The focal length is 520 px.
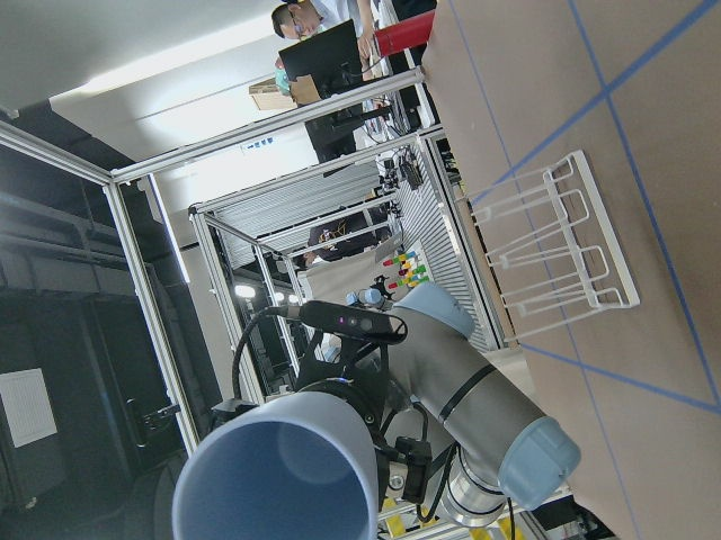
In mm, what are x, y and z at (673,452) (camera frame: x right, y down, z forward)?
(460, 272, 762)

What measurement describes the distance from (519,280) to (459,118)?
416 millimetres

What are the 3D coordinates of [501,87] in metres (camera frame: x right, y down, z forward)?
(0.254, -0.326, 0.935)

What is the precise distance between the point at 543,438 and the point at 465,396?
0.241 ft

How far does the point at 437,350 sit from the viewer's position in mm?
490

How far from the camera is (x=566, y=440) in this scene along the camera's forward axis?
45.4 centimetres

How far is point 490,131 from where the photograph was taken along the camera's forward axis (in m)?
1.073

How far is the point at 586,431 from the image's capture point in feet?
3.623

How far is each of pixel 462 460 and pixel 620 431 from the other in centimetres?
52.2

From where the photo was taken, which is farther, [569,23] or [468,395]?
[569,23]

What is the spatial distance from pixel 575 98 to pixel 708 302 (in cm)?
31.1

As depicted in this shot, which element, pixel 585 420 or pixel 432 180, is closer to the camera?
pixel 585 420

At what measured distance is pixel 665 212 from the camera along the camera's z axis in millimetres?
593

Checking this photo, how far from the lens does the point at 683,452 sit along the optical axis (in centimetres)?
73.3

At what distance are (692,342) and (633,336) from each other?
5.56 inches

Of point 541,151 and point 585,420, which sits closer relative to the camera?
point 541,151

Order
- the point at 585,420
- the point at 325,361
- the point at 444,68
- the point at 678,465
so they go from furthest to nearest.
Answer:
the point at 444,68 → the point at 585,420 → the point at 678,465 → the point at 325,361

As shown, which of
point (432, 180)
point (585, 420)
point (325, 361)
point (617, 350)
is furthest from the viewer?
point (432, 180)

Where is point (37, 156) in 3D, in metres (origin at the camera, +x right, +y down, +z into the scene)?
(-0.723, -0.250, 1.160)

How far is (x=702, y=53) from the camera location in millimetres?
461

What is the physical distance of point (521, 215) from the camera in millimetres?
1058

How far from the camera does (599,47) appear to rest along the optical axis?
0.608 meters

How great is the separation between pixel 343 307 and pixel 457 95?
3.070ft
